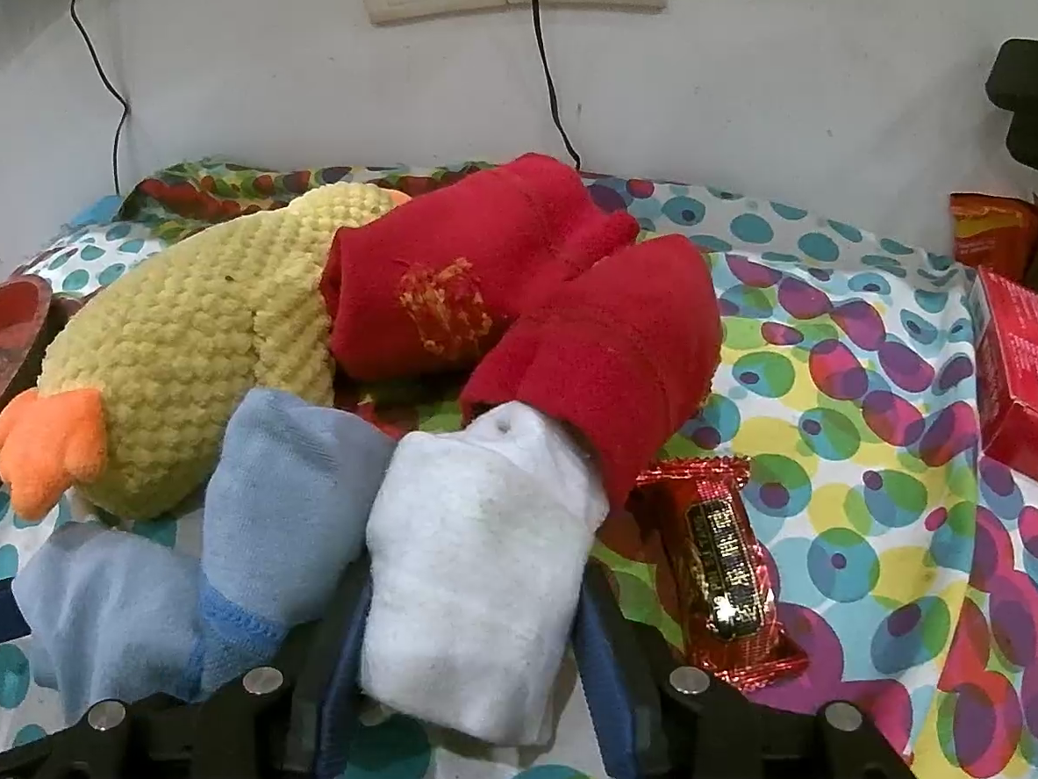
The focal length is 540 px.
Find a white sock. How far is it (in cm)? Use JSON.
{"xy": [482, 526], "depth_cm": 9.5}
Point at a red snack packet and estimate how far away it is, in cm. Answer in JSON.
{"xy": [735, 638], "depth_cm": 10.4}
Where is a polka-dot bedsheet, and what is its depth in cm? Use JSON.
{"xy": [857, 518], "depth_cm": 13.4}
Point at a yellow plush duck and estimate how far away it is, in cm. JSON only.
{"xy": [140, 384], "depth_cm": 12.7}
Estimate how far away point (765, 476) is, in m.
0.151
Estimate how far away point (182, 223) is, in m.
0.365
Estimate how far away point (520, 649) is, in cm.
9.2
